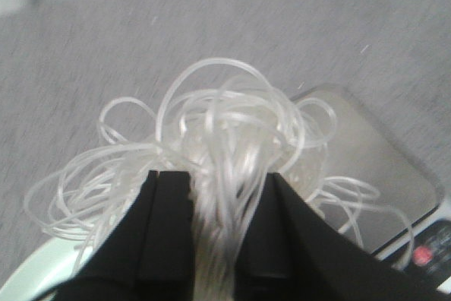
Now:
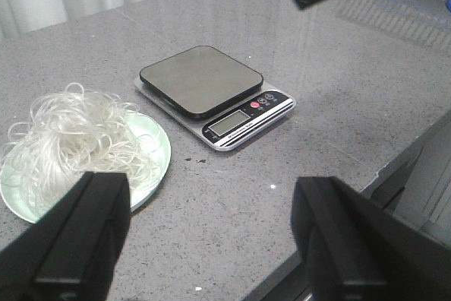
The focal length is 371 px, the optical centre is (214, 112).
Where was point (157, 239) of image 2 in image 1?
out of view
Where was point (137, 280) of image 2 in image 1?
out of view
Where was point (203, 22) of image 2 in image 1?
[316, 17]
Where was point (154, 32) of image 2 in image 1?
[243, 27]
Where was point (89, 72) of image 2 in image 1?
[140, 97]
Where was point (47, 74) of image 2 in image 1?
[79, 89]
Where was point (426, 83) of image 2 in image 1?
out of view
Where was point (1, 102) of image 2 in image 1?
[4, 139]
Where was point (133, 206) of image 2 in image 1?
out of view
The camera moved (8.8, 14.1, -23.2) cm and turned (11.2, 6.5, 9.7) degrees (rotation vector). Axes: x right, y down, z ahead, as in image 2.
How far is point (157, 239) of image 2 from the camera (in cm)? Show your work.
Same point in image 1: out of view, so can't triangulate
Depth by eye ≈ 36.3 cm
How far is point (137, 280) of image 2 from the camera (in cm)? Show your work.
Same point in image 1: out of view, so can't triangulate
Depth by eye ≈ 33.2 cm
